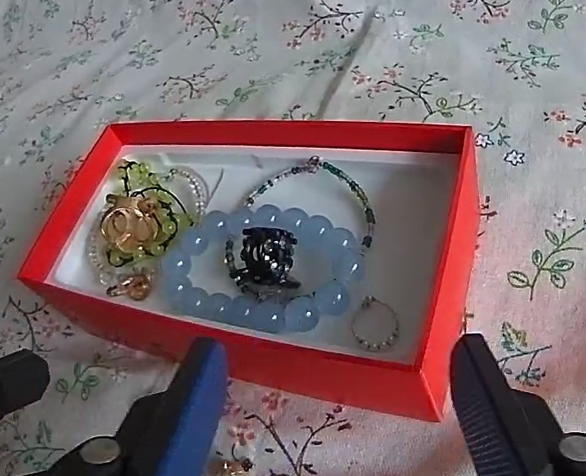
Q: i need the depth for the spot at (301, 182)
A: about 8.4 in
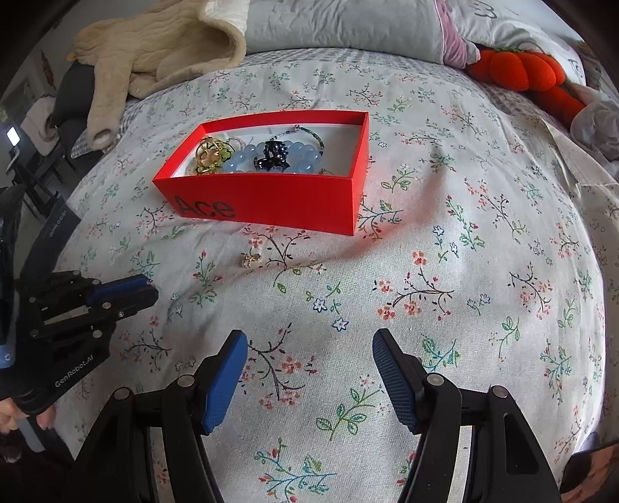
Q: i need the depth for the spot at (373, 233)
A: about 6.8 in
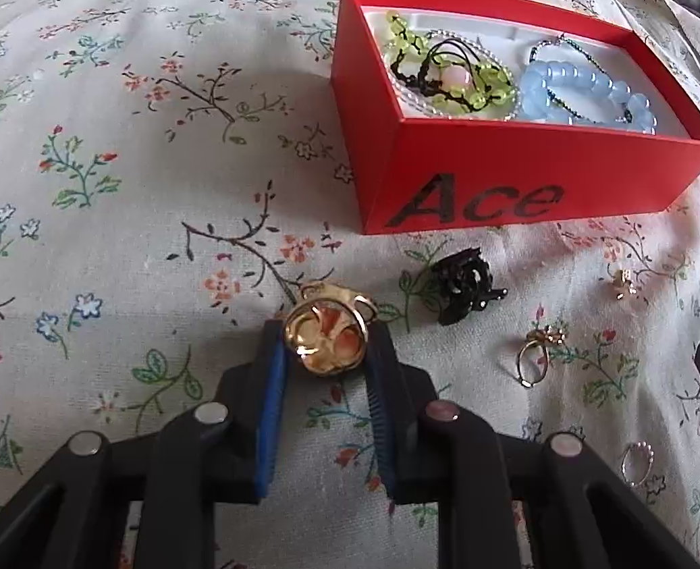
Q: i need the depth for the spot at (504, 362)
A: about 5.2 in
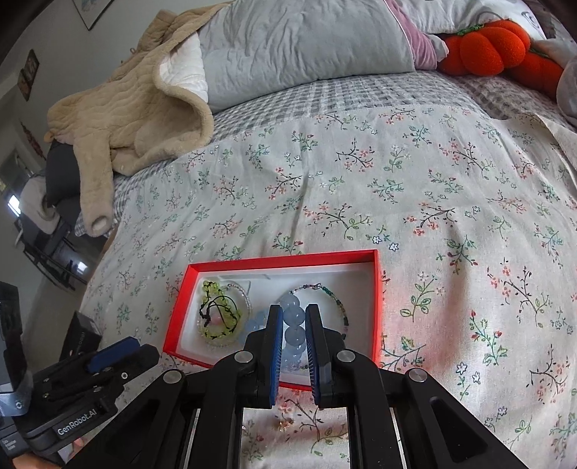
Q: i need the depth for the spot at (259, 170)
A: about 14.2 in
